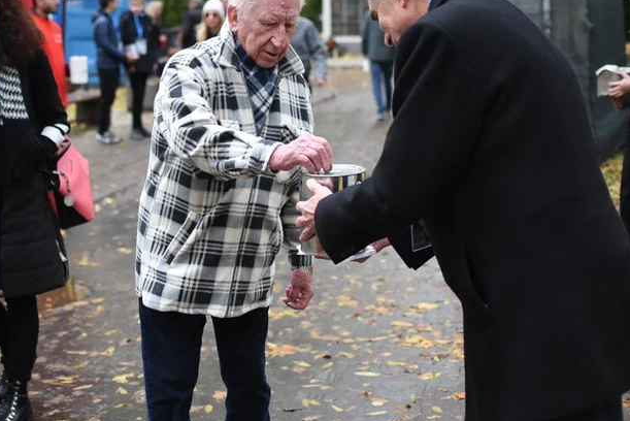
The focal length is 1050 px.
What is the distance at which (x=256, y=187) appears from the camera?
379 cm

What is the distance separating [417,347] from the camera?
6481 mm

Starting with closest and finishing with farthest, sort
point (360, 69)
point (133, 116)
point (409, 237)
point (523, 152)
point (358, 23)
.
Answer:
point (523, 152) → point (409, 237) → point (133, 116) → point (360, 69) → point (358, 23)

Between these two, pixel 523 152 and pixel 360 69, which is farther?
pixel 360 69

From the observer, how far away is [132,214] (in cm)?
1042

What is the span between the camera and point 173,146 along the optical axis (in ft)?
11.6

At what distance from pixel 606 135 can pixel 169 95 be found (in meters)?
9.82

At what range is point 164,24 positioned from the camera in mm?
31734

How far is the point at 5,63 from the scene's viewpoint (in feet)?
15.5

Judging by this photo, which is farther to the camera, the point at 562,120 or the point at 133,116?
the point at 133,116

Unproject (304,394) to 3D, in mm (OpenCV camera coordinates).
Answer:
(-57, 983, 5631)

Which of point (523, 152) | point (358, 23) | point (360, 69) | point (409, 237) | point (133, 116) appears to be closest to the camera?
point (523, 152)

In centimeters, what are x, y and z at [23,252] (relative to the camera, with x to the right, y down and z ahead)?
(-137, 20, 485)

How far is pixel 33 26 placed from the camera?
4889 mm

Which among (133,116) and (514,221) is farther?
(133,116)

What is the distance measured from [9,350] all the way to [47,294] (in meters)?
2.59

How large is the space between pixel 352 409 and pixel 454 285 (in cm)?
251

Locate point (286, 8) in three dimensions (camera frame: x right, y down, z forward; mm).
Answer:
(-100, -698, 3610)

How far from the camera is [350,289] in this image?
794cm

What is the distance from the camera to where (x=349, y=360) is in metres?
6.22

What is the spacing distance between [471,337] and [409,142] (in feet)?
1.95

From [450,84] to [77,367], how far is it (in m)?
3.86

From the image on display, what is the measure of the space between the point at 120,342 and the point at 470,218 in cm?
401
